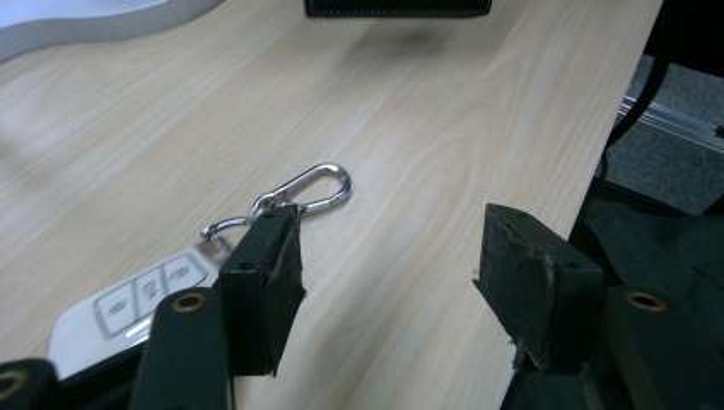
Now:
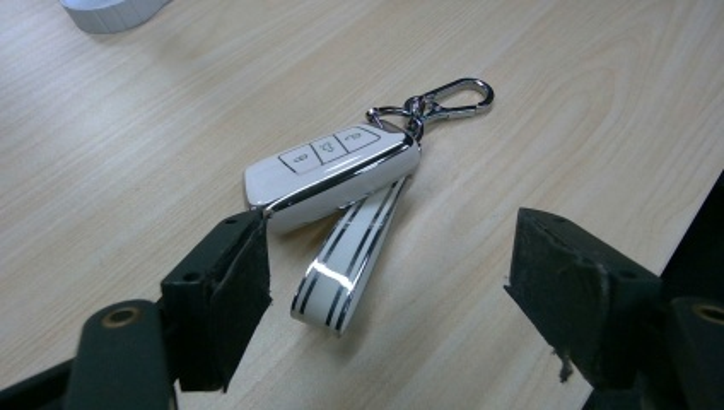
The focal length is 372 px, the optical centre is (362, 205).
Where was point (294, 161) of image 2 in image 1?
[110, 312]
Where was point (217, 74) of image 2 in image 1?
[38, 176]
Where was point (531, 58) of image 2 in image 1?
[391, 132]
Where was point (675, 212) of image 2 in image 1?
hidden
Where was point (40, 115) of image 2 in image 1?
out of view
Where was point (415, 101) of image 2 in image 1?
[265, 201]
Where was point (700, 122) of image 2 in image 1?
[545, 194]
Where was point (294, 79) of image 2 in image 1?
[133, 176]
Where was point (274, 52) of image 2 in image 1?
[110, 141]
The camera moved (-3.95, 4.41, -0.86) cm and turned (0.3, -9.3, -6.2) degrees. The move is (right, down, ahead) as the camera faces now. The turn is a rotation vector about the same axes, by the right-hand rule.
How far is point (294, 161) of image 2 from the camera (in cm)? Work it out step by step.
Same point in image 1: (110, 312)
Lens distortion: small
With the camera's turn undone = (110, 312) rotated by (-0.3, 9.3, 6.2) degrees = (181, 282)
Disparity in y = 282 − 161 = 121 px
Pixels from centre = 282 − 205 = 77 px
Depth = (focal length × move down − pixels from centre × move ahead) / disparity = (372 × 4.41 − 77 × (-0.86)) / 121 = (1640.52 − (-66.22)) / 121 = 1706.74 / 121 = 14.1 cm
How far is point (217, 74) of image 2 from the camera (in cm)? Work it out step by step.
Same point in image 1: (38, 176)
Lens distortion: small
With the camera's turn undone = (38, 176) rotated by (-0.3, 9.3, 6.2) degrees = (136, 153)
Disparity in x = 136 − 217 = -81 px
Pixels from centre = 136 − 362 = -226 px
Depth = (focal length × move right − pixels from centre × move ahead) / disparity = (372 × (-3.95) − (-226) × (-0.86)) / (-81) = (-1469.4 − 194.36) / (-81) = -1663.76 / (-81) = 20.5 cm
